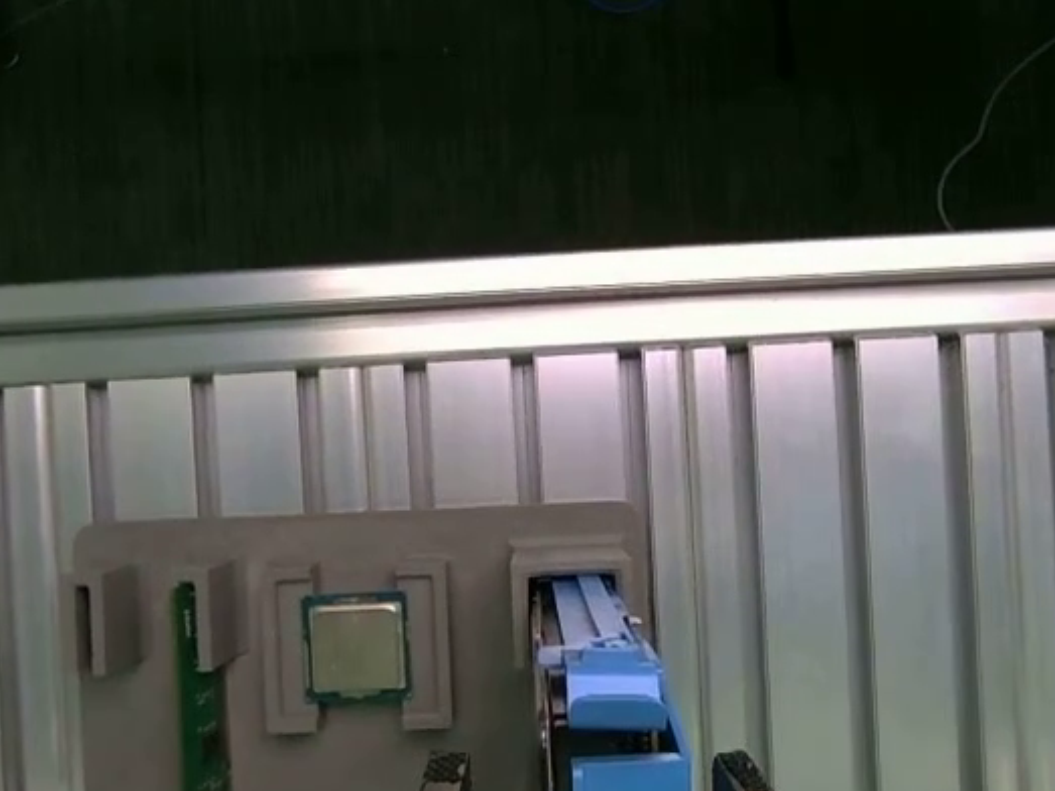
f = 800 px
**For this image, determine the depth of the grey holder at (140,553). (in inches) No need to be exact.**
Roughly 11 inches.

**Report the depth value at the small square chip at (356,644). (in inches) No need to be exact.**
Roughly 11 inches.

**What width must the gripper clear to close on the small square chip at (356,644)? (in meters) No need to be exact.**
Roughly 0.04 meters.

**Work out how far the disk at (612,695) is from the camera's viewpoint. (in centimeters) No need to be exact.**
Roughly 13 centimeters.

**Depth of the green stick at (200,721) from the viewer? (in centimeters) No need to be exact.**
Roughly 27 centimeters.

